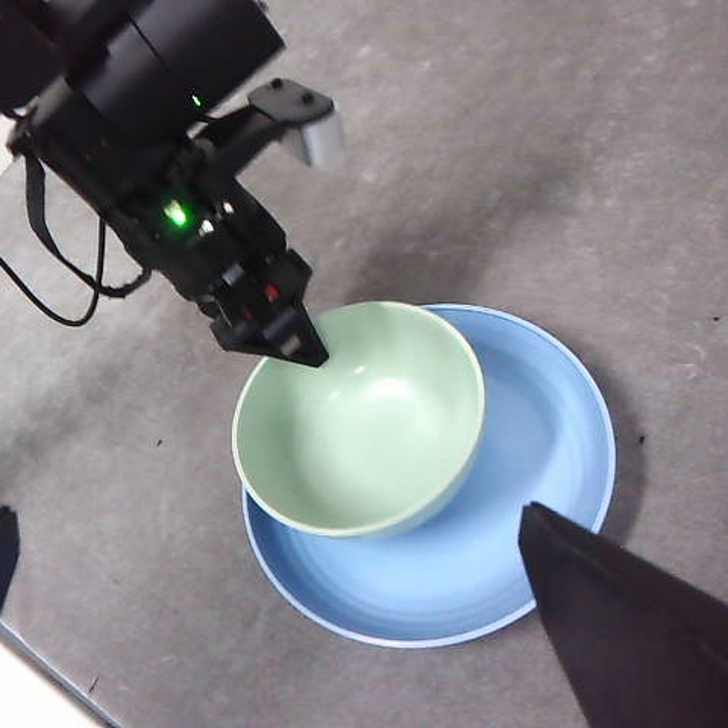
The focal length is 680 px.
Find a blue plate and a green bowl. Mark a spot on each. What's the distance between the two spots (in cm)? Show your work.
Blue plate: pixel (436, 584), depth ≈ 34.4 cm
Green bowl: pixel (355, 446), depth ≈ 39.4 cm
Difference across the image ≈ 7.1 cm
Depth difference = 39.4 - 34.4 = 5.0 cm
Distance = sqrt(difference across the image^2 + depth difference^2) = sqrt(7.1^2 + 5.0^2) = 8.7 cm
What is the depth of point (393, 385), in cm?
39.9
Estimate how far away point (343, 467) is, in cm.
38.9
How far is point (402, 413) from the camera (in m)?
0.392
